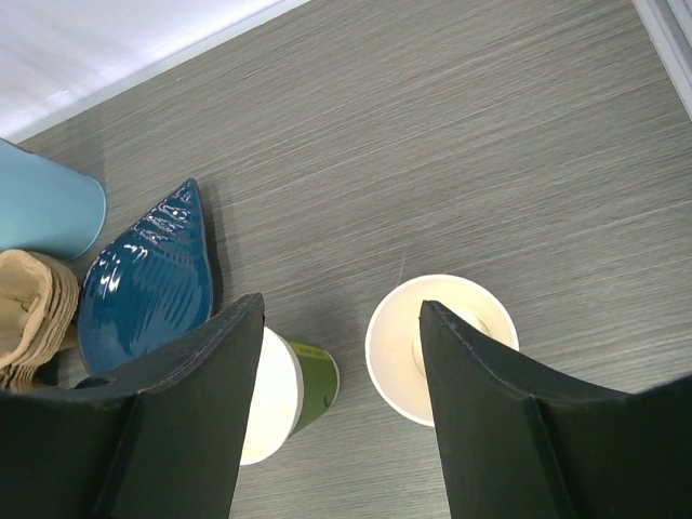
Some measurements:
Estimate depth: the surface at column 329, row 329. Reply in plain English. Answer: Estimated at 36.6 centimetres.
Distance from camera to the surface at column 452, row 186: does it exceed 50 centimetres? Answer: No
What's the depth to the surface at column 416, row 92? Reply in plain English. Answer: Somewhere near 38.5 centimetres.
how far behind the surface at column 674, row 60, depth-wise, is the surface at column 154, row 88? Reply in plain English. Answer: By about 17.8 centimetres.
From the surface at column 154, row 88, how far is the surface at column 416, row 92? Reply in plain English. Answer: Roughly 32.0 centimetres.
Estimate how far from the lens the surface at column 384, row 281 is. Reply in plain English. Answer: I'd say 35.8 centimetres.
Checking: how far is the surface at column 79, row 122 from my camera right now? Reply in plain English. Answer: About 53.3 centimetres.
What's the length of the vector from the surface at column 329, row 329 to the surface at column 674, row 60? Reply in plain English. Answer: Around 34.5 centimetres, point to point.
